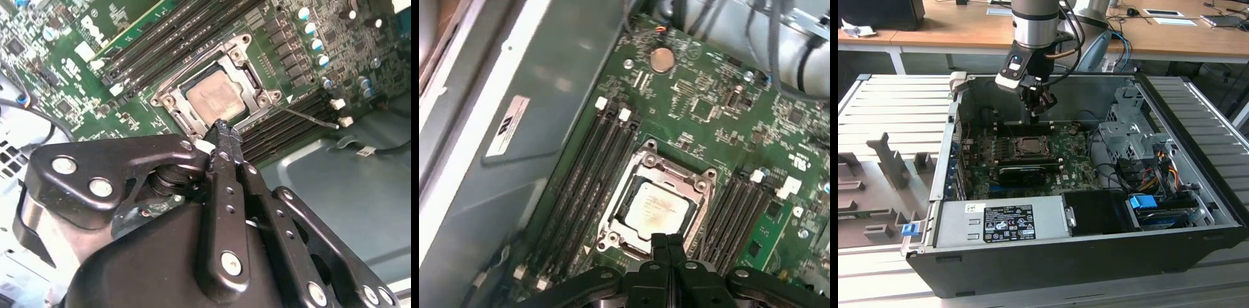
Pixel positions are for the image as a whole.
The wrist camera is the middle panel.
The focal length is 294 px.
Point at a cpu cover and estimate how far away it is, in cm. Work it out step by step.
Location: (677, 168)
Opposite edges: (634, 257), (678, 164)
Apparent size = sqrt((678 - 634)**2 + (257 - 164)**2) = 103 px
Real size ~ 8.3 cm
Distance = focal length * real size / apparent size = 294 * 8.3 / 103 = 23.7 cm
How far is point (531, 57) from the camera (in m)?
0.124
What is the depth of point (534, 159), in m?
0.190
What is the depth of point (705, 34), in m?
0.259
